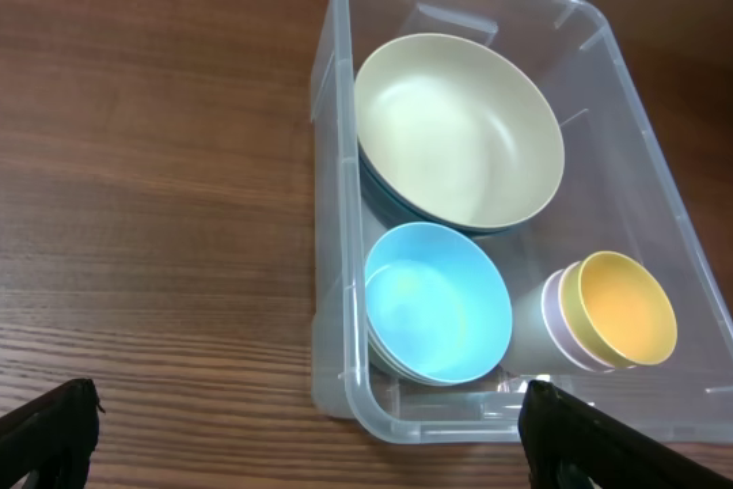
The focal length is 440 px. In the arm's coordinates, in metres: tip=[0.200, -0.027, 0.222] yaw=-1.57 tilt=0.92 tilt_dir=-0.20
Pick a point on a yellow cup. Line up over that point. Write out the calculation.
Yellow cup: pixel (619, 317)
Going straight down, the gripper lands at: (219, 436)
Error right in the picture ~ 0.253 m
Error up in the picture ~ 0.075 m
Picture right, in the arm's axes = (cos(yaw), sin(yaw)) = (cos(-1.57), sin(-1.57)) = (0.001, -1.000)
Picture up, in the arm's axes = (-sin(yaw), cos(yaw)) = (1.000, 0.001)
Move = error right * picture right + error up * picture up = 0.253 * (0.001, -1.000) + 0.075 * (1.000, 0.001) = (0.075, -0.253) m
Goal = tip + move = (0.200, -0.027) + (0.075, -0.253) = (0.275, -0.280) m
Distance to move = sqrt(0.075**2 + (-0.253)**2) = 0.264 m
Lined up already (within 0.02 m)? 0.264 >= 0.02, so no
